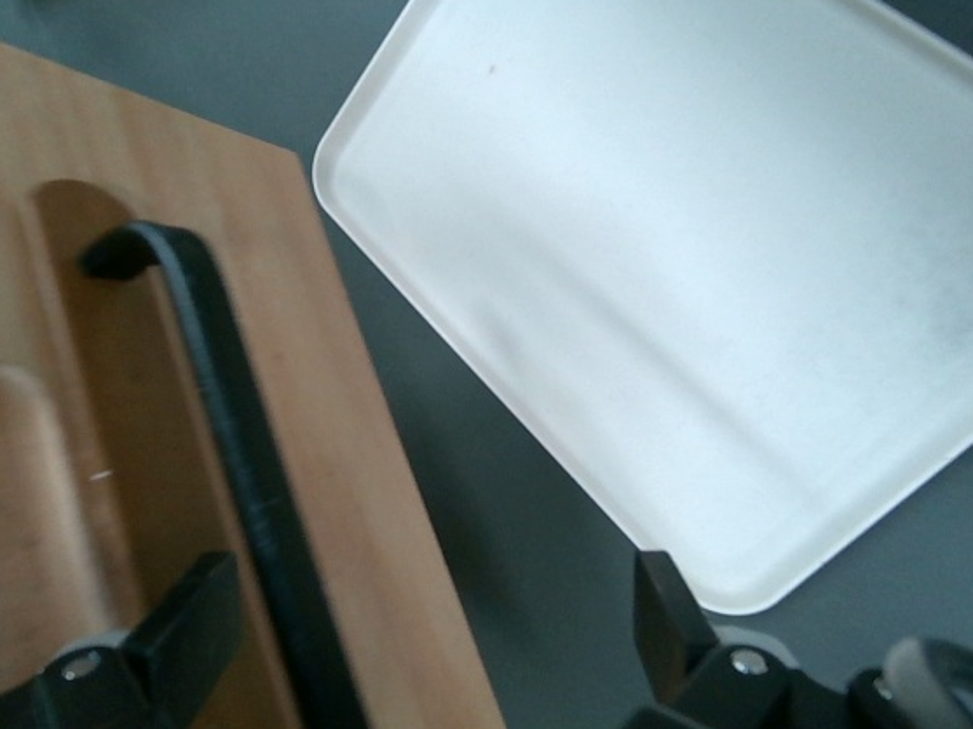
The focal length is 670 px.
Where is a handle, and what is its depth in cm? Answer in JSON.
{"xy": [136, 245], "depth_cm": 15.4}
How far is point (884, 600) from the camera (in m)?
0.315
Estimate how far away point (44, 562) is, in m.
0.132
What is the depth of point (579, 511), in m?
0.382
